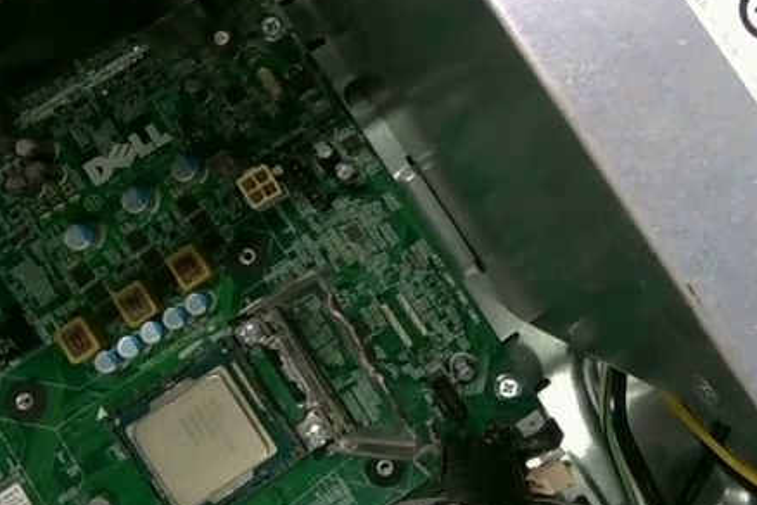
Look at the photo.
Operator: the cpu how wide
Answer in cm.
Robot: ~3.4 centimetres.
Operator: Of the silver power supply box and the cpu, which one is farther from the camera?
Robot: The cpu.
